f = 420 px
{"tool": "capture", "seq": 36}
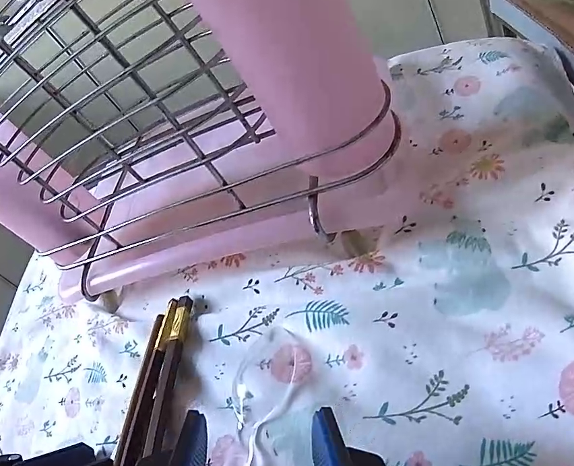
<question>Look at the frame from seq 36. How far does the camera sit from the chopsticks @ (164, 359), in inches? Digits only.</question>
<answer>8.6</answer>
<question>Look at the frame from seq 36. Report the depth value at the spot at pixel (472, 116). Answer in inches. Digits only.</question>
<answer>9.4</answer>
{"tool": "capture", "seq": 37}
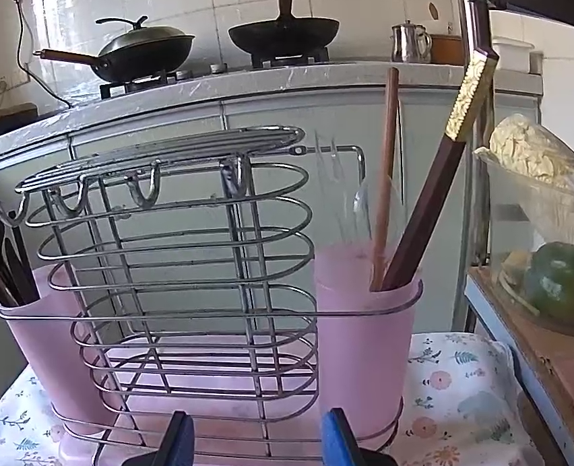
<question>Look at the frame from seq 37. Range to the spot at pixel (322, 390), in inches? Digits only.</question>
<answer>9.1</answer>
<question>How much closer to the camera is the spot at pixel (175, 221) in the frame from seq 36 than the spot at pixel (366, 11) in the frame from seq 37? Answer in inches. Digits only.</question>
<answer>42.1</answer>
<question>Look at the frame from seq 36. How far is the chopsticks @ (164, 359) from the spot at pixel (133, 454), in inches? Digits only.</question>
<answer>2.3</answer>
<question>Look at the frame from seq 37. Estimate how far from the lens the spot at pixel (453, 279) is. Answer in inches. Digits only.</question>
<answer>41.3</answer>
